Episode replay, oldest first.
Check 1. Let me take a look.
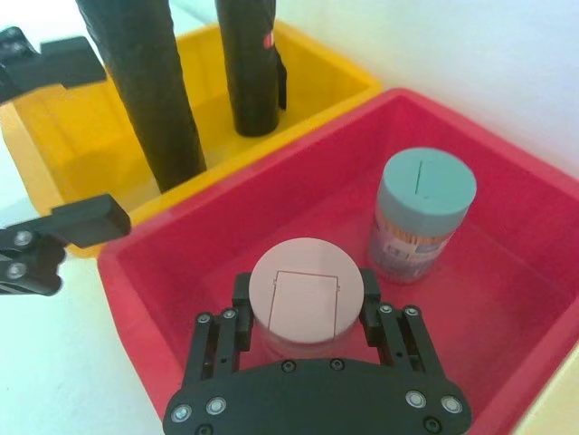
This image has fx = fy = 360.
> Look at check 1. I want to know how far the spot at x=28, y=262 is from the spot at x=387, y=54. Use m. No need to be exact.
Approx. 0.30 m
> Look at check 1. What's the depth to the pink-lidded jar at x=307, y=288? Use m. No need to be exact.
Approx. 0.15 m
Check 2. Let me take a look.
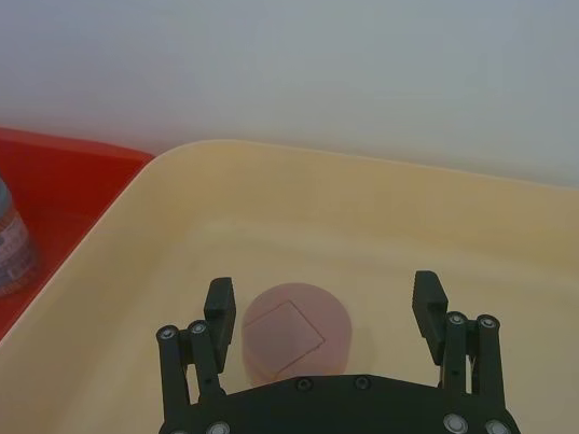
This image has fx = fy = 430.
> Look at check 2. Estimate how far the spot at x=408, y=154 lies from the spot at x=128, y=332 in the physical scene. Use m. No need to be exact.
Approx. 0.22 m
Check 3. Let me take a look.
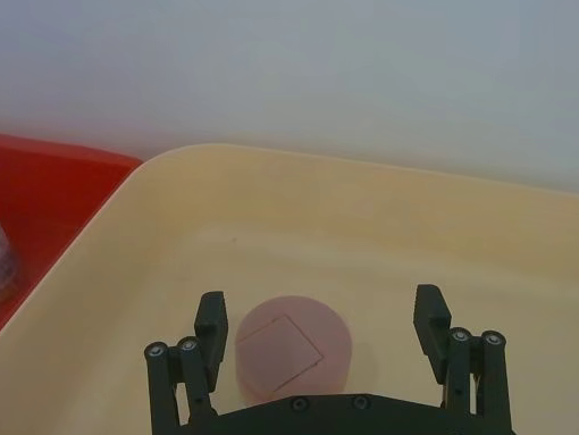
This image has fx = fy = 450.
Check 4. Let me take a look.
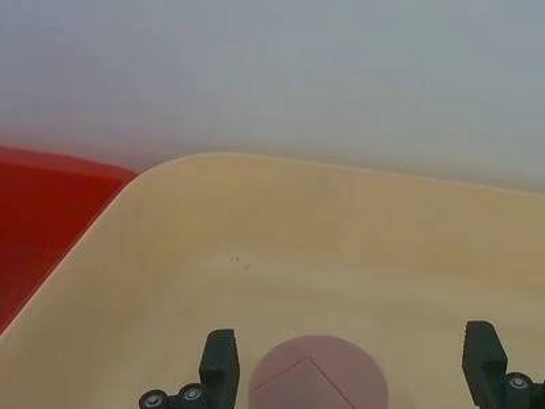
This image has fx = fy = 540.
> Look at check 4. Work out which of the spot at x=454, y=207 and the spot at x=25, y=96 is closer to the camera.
The spot at x=454, y=207
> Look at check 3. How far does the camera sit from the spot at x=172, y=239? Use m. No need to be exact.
Approx. 0.32 m
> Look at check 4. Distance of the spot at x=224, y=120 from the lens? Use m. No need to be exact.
Approx. 0.33 m
